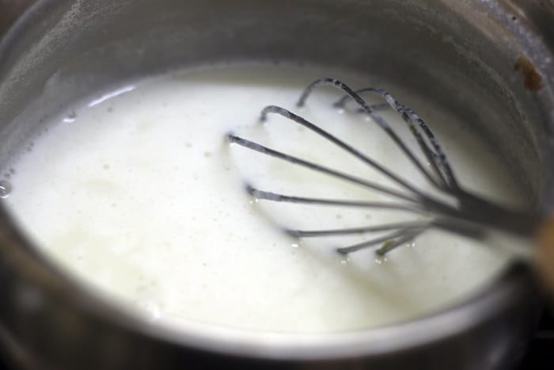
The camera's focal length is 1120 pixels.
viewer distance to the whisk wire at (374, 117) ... 429 mm
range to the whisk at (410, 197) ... 413 mm
